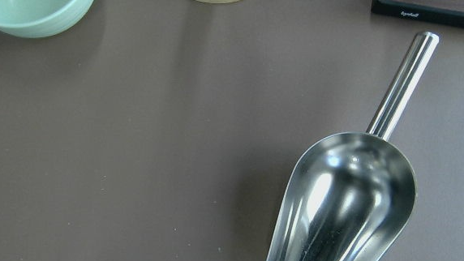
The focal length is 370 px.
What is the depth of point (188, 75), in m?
0.362
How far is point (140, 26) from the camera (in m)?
0.373
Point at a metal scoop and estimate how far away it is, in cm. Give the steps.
Pixel: (347, 205)
Opposite edges: (325, 138), (413, 203)
Apparent span = sqrt((413 - 325)^2 + (203 - 138)^2) = 109 px
True span: about 8.5 cm
Distance from the camera = focal length * true span / apparent span = 370 * 8.5 / 109 = 28.9 cm
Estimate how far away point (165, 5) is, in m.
0.375
